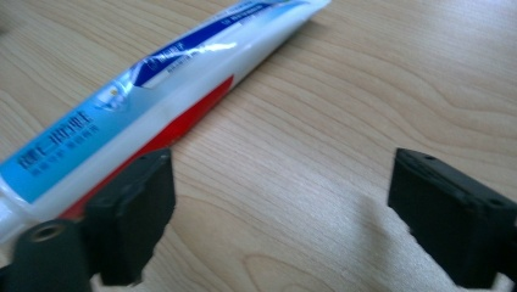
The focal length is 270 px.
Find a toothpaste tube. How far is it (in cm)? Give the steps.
Location: (145, 107)
Endpoints: (127, 71), (177, 137)
Span in pixels = sqrt((177 - 127)^2 + (137 - 71)^2) = 83 px
True span ≈ 4.0 cm
Depth = focal length * true span / span in pixels = 270 * 4.0 / 83 = 13.0 cm
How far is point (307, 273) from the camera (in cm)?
11.0
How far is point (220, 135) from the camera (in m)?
0.146
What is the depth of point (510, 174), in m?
0.117
